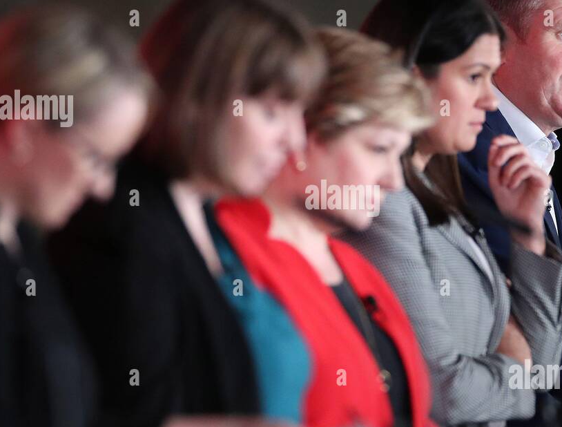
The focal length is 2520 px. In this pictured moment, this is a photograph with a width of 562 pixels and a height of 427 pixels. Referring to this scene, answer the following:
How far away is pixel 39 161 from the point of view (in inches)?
153

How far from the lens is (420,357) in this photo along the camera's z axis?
4790 mm

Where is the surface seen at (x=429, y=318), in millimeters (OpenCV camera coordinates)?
(290, 205, 4927)

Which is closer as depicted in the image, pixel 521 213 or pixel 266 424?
pixel 266 424

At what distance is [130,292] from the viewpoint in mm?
3934

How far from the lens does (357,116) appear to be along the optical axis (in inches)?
180

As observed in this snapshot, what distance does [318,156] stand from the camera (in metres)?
4.57

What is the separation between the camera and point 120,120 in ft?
13.0

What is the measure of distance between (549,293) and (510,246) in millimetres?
137

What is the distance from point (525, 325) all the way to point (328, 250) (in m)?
0.88

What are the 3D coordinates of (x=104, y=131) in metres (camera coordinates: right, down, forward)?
(-0.28, -0.13, 3.94)

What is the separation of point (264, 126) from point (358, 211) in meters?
0.52

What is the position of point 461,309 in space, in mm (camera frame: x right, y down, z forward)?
(370, 197, 5144)

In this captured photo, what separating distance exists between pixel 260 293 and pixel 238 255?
8 centimetres

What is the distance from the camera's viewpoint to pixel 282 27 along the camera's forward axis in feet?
14.0

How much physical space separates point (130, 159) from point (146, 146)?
0.04m

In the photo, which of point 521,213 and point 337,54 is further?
point 521,213

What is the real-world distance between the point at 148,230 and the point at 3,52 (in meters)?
0.37

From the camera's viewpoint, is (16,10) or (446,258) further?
(446,258)

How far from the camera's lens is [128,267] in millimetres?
3940

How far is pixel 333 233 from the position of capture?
4.71m
